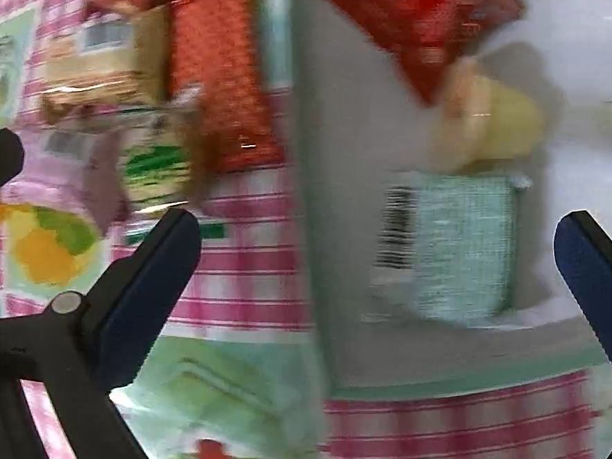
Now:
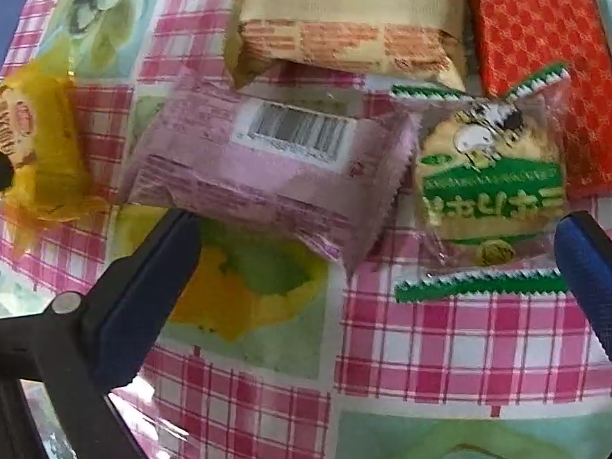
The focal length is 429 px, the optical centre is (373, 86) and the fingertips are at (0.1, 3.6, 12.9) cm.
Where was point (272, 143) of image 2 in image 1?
[52, 154]
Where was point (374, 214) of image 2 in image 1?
[112, 192]
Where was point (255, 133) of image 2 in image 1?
[45, 150]
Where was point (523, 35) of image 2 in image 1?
[195, 62]
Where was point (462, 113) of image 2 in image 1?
[137, 122]
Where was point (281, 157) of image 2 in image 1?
[55, 161]
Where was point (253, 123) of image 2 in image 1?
[45, 144]
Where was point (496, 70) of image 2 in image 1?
[174, 89]
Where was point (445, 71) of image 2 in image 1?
[142, 96]
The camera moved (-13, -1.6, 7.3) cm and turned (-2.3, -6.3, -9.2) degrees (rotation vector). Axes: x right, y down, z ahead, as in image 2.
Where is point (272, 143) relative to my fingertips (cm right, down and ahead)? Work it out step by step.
Match in image 1: (52, 154)
Lens distortion: too large to triangulate
Estimated depth ≈ 13.8 cm
Right of the camera = (x - centre x) * depth / focal length = (272 - 373) * 13.8 / 429 = -3.2 cm
Down from the camera = (y - centre y) * depth / focal length = (143 - 86) * 13.8 / 429 = 1.8 cm
From the fingertips = (right, down, depth) - fingertips = (-3.2, 1.8, 13.8) - (0.1, 3.6, 12.9) = (-3.3, -1.8, 0.9) cm
Is that point where the fingertips would close? maybe
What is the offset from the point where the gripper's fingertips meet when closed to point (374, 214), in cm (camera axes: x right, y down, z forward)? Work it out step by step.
Match in image 1: (112, 192)
Lens distortion: too large to triangulate
Estimated depth ≈ 14.4 cm
Right of the camera = (x - centre x) * depth / focal length = (374 - 373) * 14.4 / 429 = 0.0 cm
Down from the camera = (y - centre y) * depth / focal length = (214 - 86) * 14.4 / 429 = 4.3 cm
From the fingertips = (right, down, depth) - fingertips = (0.0, 4.3, 14.4) - (0.1, 3.6, 12.9) = (-0.1, 0.7, 1.5) cm
Is that point where the fingertips would close? maybe
